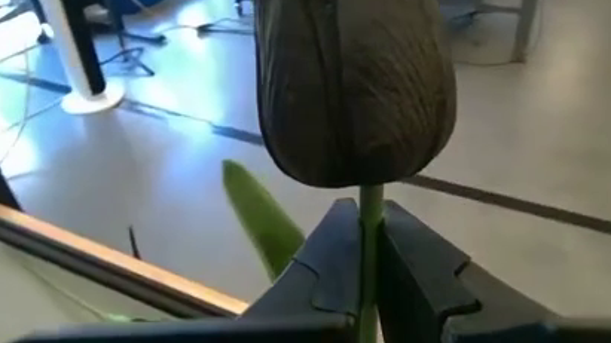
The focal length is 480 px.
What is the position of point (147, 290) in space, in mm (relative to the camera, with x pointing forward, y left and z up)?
(516, 162, -122)

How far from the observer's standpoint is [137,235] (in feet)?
5.947

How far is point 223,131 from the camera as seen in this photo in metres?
2.324

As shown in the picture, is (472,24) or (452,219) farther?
(472,24)

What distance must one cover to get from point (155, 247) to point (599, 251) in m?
1.555

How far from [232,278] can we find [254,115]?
101.4 centimetres

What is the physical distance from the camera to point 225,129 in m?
2.334

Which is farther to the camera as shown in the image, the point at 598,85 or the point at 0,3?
the point at 0,3

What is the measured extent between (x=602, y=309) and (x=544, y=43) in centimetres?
205.4

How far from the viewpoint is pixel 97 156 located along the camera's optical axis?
7.254 feet

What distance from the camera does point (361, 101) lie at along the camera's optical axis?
0.083m

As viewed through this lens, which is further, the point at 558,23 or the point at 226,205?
the point at 558,23

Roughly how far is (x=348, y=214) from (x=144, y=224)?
1.870m

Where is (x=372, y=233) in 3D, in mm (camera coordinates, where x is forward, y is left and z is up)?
(90, -13, -11)

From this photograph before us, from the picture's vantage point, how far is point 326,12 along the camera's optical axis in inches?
3.22

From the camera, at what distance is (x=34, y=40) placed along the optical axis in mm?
3261

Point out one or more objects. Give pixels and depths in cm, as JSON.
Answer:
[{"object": "near-black tulip", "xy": [356, 58], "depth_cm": 8.2}]

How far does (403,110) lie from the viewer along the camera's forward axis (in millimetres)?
84
